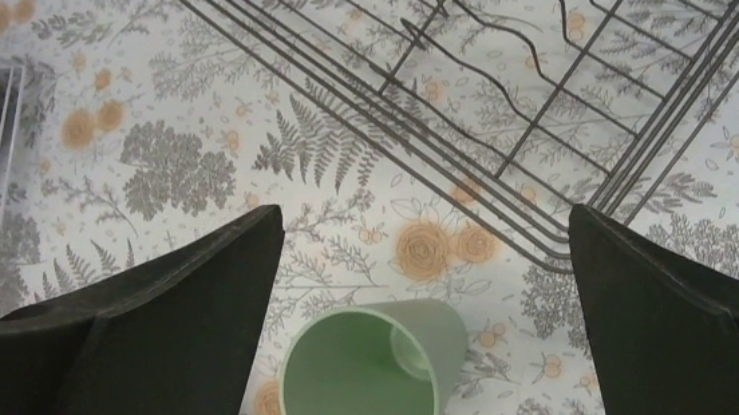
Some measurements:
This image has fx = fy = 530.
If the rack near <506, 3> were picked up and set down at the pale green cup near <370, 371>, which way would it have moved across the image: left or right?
Left.
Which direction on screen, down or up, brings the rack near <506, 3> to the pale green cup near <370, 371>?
Down.
